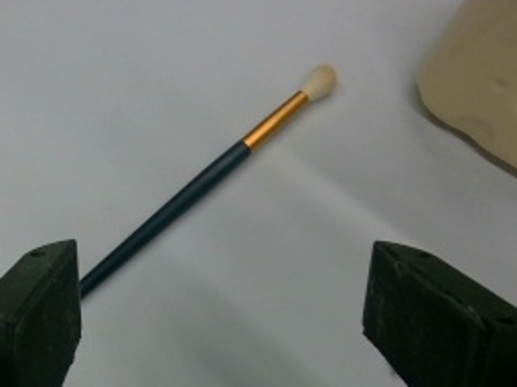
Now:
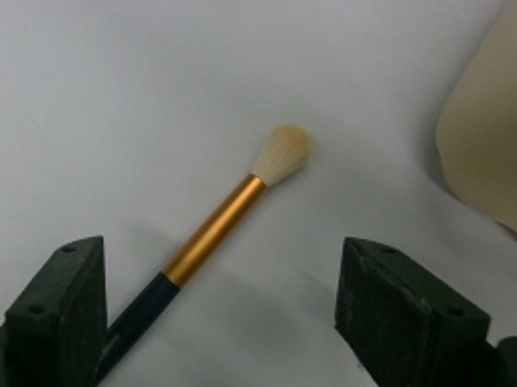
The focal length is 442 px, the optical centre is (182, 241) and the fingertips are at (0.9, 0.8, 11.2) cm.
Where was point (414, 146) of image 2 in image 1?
[403, 90]
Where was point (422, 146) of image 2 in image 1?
[408, 88]
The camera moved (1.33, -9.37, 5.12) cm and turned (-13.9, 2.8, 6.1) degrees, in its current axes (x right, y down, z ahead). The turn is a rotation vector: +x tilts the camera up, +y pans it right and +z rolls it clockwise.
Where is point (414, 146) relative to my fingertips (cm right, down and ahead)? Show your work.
Same point in image 1: (403, 90)
Lens distortion: small
Without the rotation = (403, 90) rotated by (13.9, -2.8, -6.1) degrees = (378, -63)
Shift in y = -63 - 146 = -209 px
Pixels from centre = -63 - 241 = -304 px
Depth = (focal length * move down - pixels from centre * move ahead) / shift = (442 * (-9.37) - (-304) * 5.12) / (-209) = (-4141.54 - (-1556.48)) / (-209) = -2585.06 / (-209) = 12.4 cm
Right of the camera = (x - centre x) * depth / focal length = (414 - 182) * 12.4 / 442 = 6.5 cm
Down from the camera = (y - centre y) * depth / focal length = (146 - 241) * 12.4 / 442 = -2.7 cm
From the fingertips = (right, down, depth) - fingertips = (6.5, -2.7, 12.4) - (0.9, 0.8, 11.2) = (5.6, -3.5, 1.2) cm
Is that point where the fingertips would close? no
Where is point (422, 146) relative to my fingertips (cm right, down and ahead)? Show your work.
Same point in image 1: (408, 88)
Lens distortion: small
Without the rotation = (408, 88) rotated by (13.9, -2.8, -6.1) degrees = (384, -66)
Shift in y = -66 - 146 = -212 px
Pixels from centre = -66 - 241 = -307 px
Depth = (focal length * move down - pixels from centre * move ahead) / shift = (442 * (-9.37) - (-307) * 5.12) / (-212) = (-4141.54 - (-1571.84)) / (-212) = -2569.7 / (-212) = 12.1 cm
Right of the camera = (x - centre x) * depth / focal length = (422 - 182) * 12.1 / 442 = 6.6 cm
Down from the camera = (y - centre y) * depth / focal length = (146 - 241) * 12.1 / 442 = -2.6 cm
From the fingertips = (right, down, depth) - fingertips = (6.6, -2.6, 12.1) - (0.9, 0.8, 11.2) = (5.7, -3.4, 0.9) cm
Is that point where the fingertips would close? no
